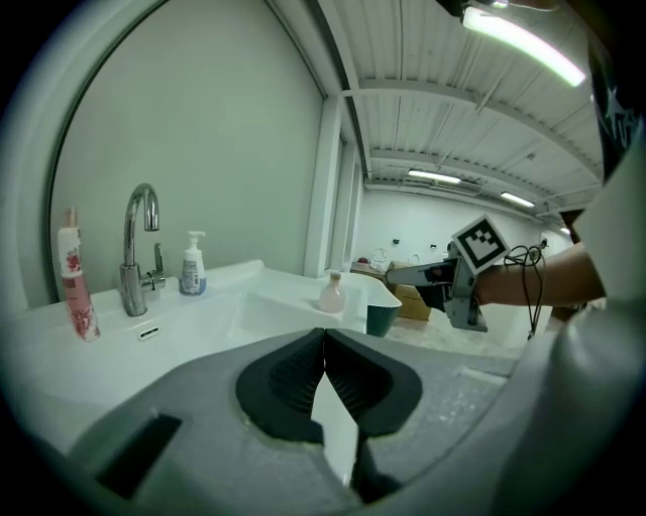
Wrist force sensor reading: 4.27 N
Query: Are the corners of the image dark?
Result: Yes, the corners are dark, as in a wide fisheye view.
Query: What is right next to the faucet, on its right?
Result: A white pump bottle
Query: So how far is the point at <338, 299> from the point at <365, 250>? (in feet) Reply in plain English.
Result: I get 13.0 feet.
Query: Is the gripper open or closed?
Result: The gripper looks mostly closed, with its black finger tips touching or nearly touching.
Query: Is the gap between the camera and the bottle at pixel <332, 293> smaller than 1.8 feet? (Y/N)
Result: Y
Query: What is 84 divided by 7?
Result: 84 divided by 7 is 12.
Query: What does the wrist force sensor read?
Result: The wrist force sensor reads 4.27 N.
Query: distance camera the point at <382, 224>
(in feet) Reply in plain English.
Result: Its depth is about 13.1 feet.
